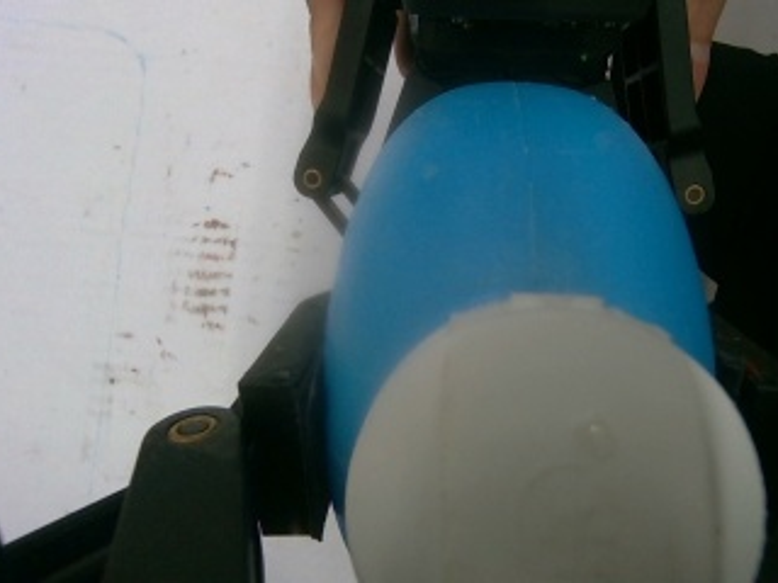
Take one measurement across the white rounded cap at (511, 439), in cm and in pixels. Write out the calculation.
Real size ≈ 4.2 cm
Edge pixels: (361, 439), (747, 439)
Size in pixels = 747 - 361 = 386 px
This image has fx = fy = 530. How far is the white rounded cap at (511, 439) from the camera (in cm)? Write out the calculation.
Depth = focal length · real size / size in pixels = 530 · 4.2 / 386 = 5.8 cm
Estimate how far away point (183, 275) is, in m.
0.348
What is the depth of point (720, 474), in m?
0.053
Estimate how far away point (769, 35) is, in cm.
96.6
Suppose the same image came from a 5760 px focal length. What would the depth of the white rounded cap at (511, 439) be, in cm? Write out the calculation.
Depth = focal length · real size / size in pixels = 5760 · 4.2 / 386 = 62.7 cm
